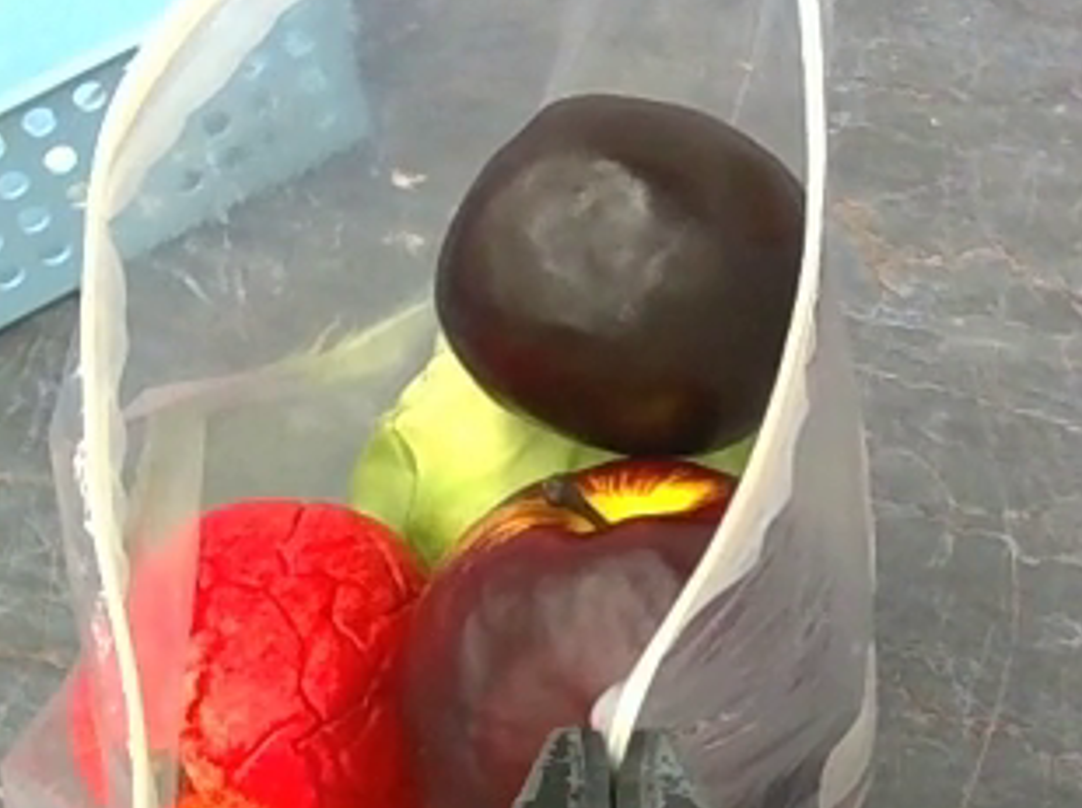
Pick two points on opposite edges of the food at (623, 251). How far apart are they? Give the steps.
True size: about 5.5 cm
Edges: (577, 437), (660, 104)
Size in pixels = sqrt((660 - 577)^2 + (437 - 104)^2) = 343 px
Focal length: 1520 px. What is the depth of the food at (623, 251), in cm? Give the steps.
Depth = focal length * true size / size in pixels = 1520 * 5.5 / 343 = 24.4 cm
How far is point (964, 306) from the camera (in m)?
0.441
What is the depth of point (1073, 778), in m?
0.379
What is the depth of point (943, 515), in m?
0.412
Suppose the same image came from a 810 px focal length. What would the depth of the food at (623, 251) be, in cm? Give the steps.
Depth = focal length * true size / size in pixels = 810 * 5.5 / 343 = 13.0 cm
